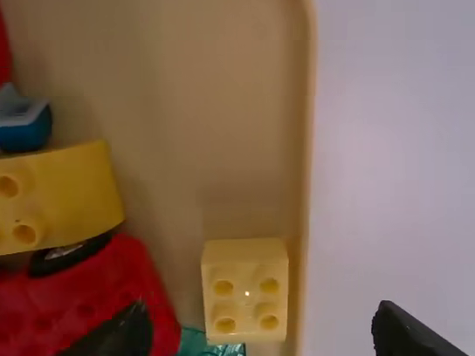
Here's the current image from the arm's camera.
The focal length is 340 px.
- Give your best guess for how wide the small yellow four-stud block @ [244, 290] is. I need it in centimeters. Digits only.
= 3.2
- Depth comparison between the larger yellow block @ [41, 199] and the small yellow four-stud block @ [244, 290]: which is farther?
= small yellow four-stud block
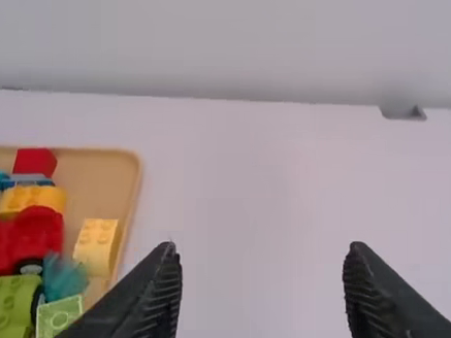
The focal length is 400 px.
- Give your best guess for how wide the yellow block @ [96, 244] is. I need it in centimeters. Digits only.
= 3.6
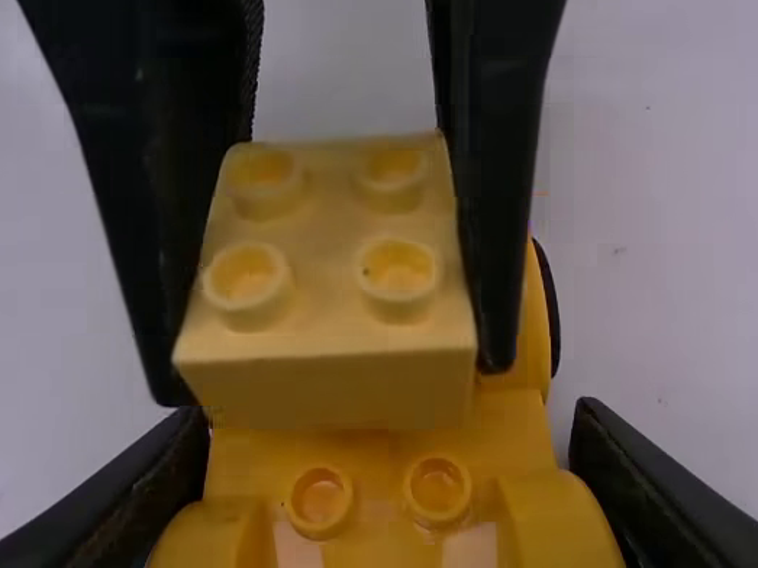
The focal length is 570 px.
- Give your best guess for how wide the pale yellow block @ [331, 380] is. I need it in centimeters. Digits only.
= 3.2
